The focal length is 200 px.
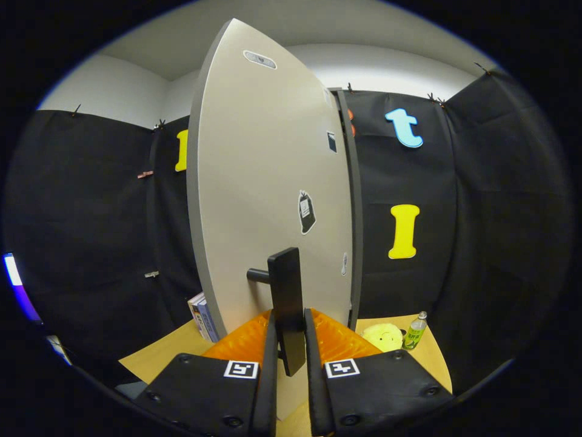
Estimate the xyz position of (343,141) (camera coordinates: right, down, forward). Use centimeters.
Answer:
(10.8, -18.5, 37.5)

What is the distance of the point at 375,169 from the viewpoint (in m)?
0.828

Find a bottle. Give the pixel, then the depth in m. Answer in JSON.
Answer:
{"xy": [415, 331], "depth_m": 0.456}

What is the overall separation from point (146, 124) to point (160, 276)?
114.1 cm

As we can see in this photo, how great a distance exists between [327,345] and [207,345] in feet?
2.777

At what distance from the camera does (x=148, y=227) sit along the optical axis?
37.76 inches

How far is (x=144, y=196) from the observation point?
3.112 feet

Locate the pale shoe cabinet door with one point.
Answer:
[263,182]

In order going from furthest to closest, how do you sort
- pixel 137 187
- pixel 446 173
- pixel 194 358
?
pixel 137 187 > pixel 446 173 > pixel 194 358

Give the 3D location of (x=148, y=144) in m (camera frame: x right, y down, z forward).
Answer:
(-0.909, -0.559, 0.948)

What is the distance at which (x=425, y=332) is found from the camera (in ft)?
1.793

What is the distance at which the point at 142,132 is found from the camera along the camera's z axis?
34.78 inches

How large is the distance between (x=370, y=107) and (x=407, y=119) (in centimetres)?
20.2

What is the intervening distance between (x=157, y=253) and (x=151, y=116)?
3.493 feet

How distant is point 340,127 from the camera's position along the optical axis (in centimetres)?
37.1

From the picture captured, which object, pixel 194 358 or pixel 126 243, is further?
pixel 126 243

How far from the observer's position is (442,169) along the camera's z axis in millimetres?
749

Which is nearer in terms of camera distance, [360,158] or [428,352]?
[428,352]

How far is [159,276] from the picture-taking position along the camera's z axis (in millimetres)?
972
